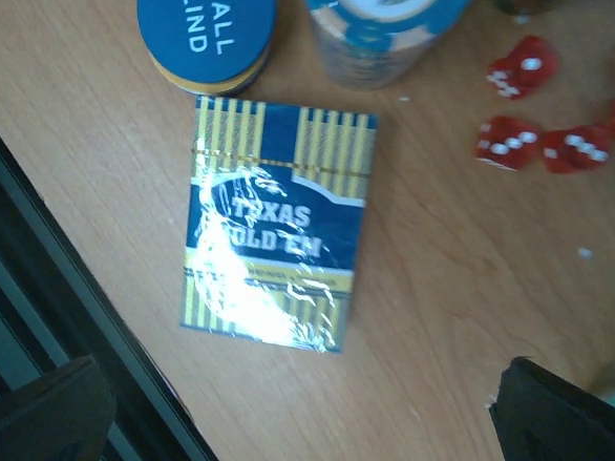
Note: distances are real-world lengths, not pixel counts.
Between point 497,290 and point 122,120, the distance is 17.0 centimetres.
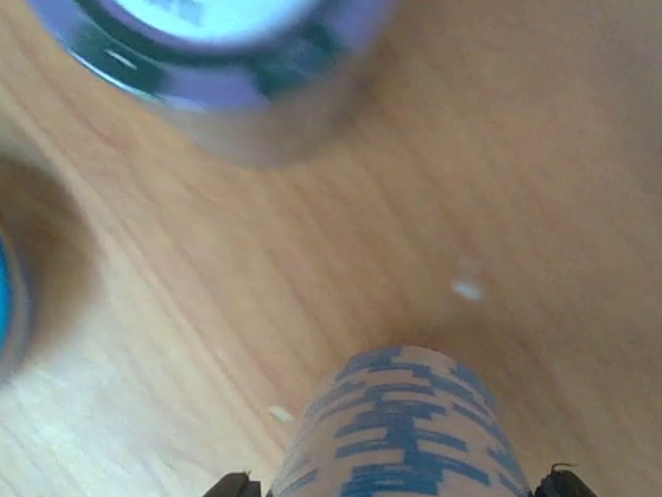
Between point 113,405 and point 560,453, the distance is 10.1 centimetres.
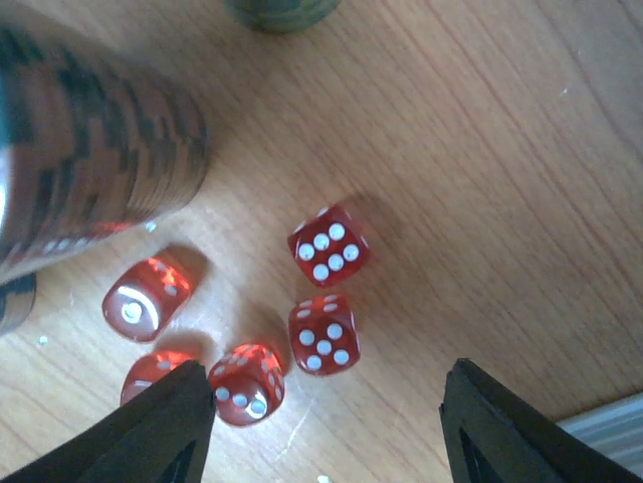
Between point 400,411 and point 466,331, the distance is 3.1 centimetres.
